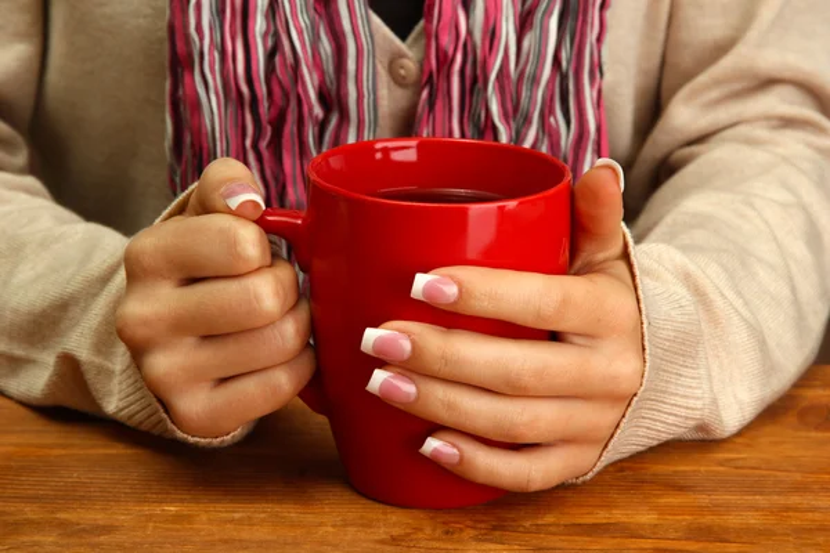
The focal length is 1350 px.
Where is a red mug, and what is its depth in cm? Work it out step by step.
Position in the image: (385, 268)
Opposite edges: (352, 484), (451, 141)
Size in pixels = sqrt((451 - 352)^2 + (484 - 141)^2) = 357 px
Real size ≈ 12.0 cm
Depth = focal length * real size / size in pixels = 1350 * 12.0 / 357 = 45.4 cm
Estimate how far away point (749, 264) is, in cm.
57.6
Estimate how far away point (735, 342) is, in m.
0.543
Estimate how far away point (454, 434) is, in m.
0.456
